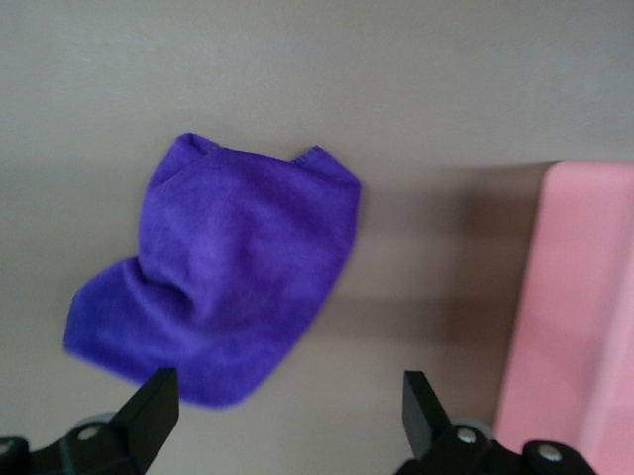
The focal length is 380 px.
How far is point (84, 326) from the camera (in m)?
0.286
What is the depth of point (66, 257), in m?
0.278
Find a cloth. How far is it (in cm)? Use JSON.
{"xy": [229, 286], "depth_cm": 25.6}
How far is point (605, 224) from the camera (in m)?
0.199
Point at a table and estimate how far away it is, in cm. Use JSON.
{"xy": [287, 411], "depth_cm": 31.5}
